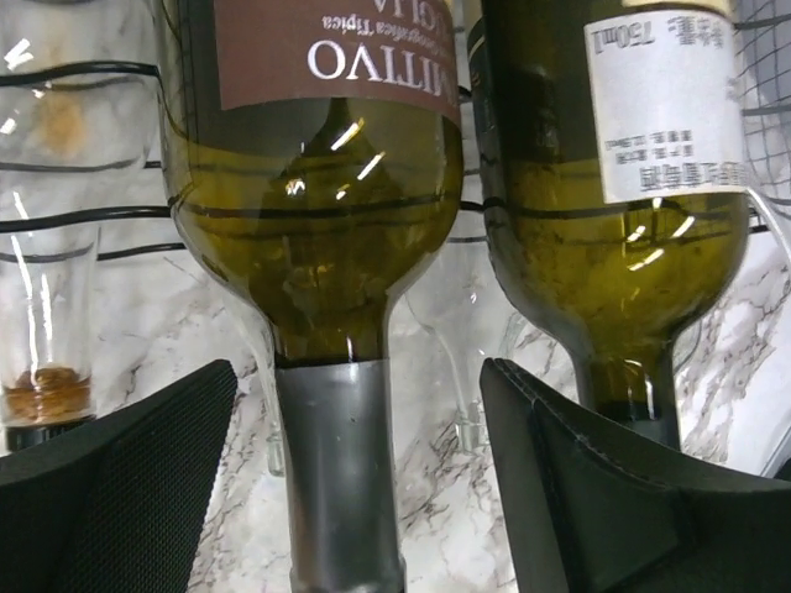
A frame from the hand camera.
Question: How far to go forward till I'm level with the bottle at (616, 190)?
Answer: about 0.9 in

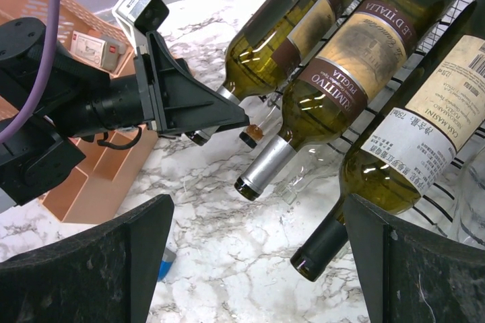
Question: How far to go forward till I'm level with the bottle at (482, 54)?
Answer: about 5.0 in

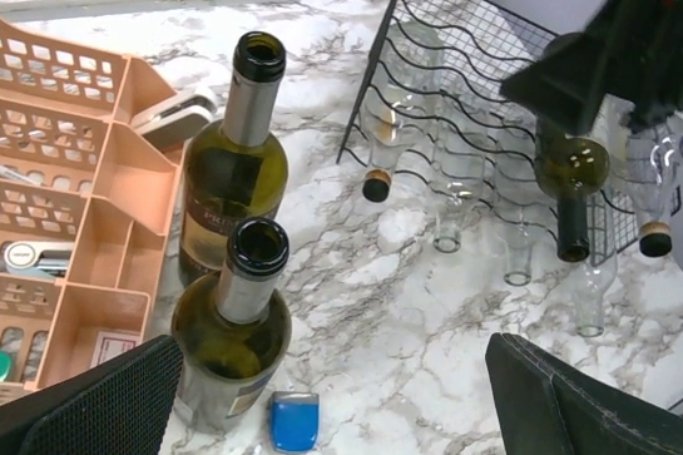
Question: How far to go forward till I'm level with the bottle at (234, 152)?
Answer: about 8.2 in

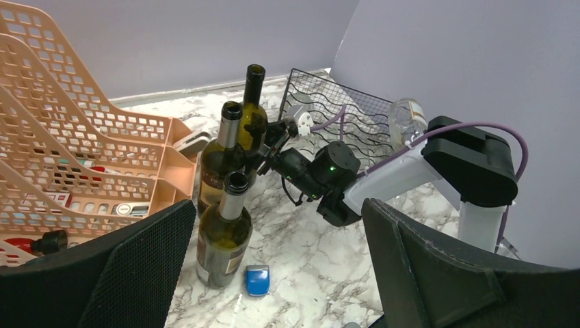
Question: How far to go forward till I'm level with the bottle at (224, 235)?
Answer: about 4.0 in

